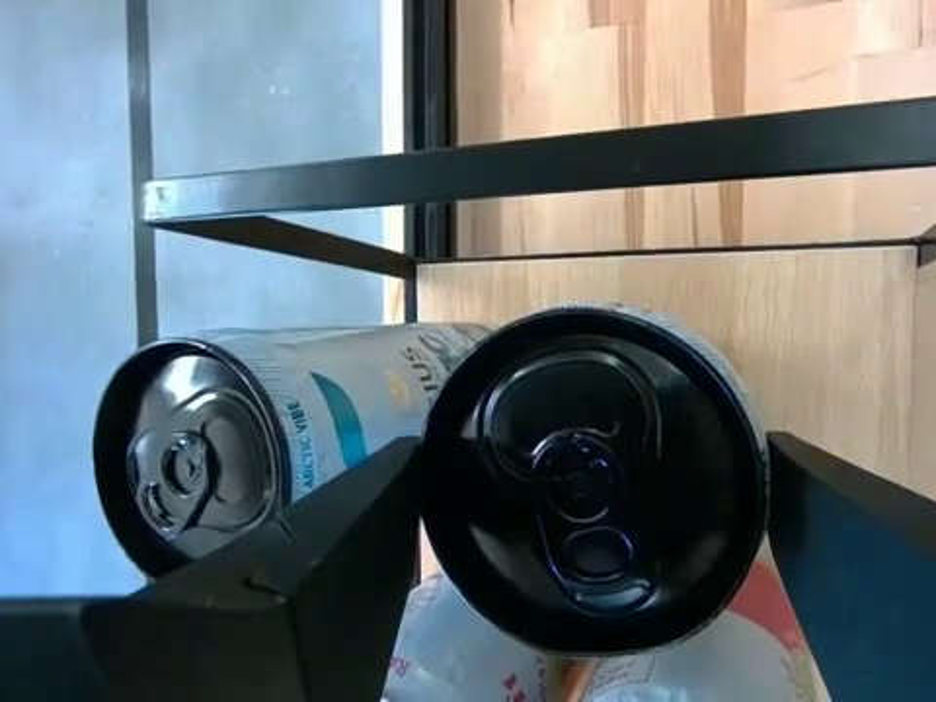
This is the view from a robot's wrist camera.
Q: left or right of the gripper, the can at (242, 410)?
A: left
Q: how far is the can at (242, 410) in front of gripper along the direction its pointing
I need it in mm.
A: 14
